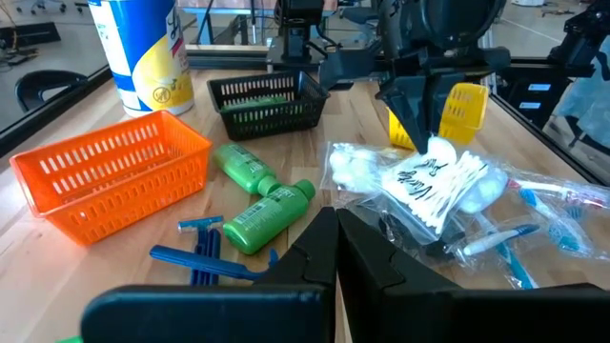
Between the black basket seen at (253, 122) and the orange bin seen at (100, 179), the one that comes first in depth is the orange bin.
